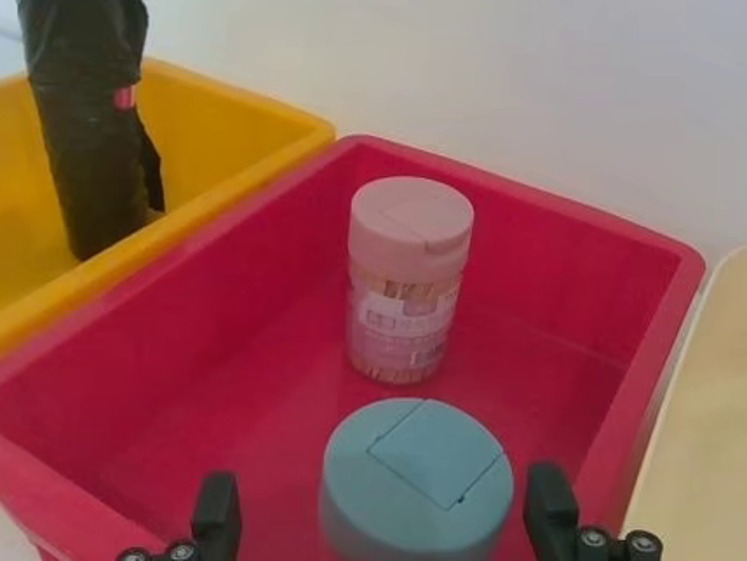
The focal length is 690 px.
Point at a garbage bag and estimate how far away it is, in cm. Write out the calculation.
Position in the image: (82, 77)
Opposite edges: (34, 92), (140, 74)
Size in the image = sqrt((140 - 34)**2 + (92 - 74)**2) = 108 px
Real size ~ 4.7 cm
Distance = focal length * real size / size in the image = 690 * 4.7 / 108 = 30.0 cm
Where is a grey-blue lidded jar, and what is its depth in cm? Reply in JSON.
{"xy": [417, 485], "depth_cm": 17.1}
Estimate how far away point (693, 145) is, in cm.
35.8
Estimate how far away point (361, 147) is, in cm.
33.9
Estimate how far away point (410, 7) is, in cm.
39.8
